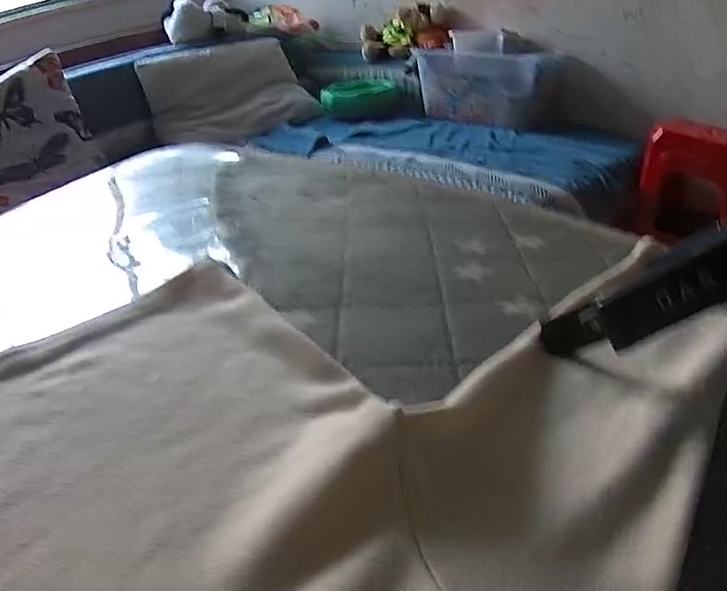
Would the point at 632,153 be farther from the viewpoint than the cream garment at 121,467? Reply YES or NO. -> YES
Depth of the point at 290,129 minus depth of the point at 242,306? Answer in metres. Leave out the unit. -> 1.779
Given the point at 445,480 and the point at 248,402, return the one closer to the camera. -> point at 445,480
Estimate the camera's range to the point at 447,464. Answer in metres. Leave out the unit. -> 0.192
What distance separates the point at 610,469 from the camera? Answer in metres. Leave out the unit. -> 0.192
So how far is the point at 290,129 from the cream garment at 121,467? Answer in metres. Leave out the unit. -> 1.977
